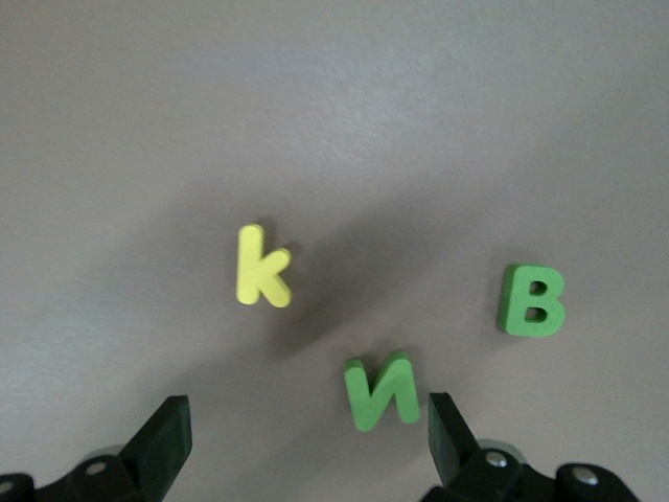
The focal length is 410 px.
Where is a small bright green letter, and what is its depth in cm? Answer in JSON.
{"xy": [395, 382], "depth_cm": 17.7}
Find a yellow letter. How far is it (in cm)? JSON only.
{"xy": [258, 277], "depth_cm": 16.9}
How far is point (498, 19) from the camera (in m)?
0.159
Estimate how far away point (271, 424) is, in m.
0.188
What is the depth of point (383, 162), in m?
0.168
